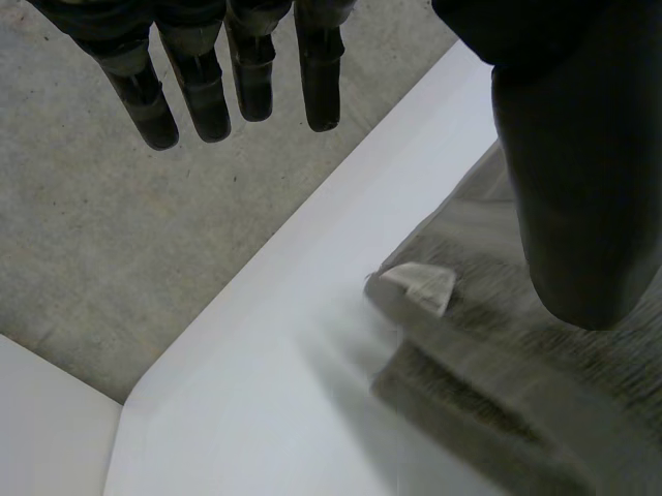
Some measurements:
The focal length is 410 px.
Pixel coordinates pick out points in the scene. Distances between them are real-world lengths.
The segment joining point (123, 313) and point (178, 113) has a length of 0.295 metres.
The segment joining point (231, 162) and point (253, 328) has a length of 0.264 metres.
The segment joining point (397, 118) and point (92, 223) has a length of 0.458 metres.
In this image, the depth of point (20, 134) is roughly 0.498 metres.
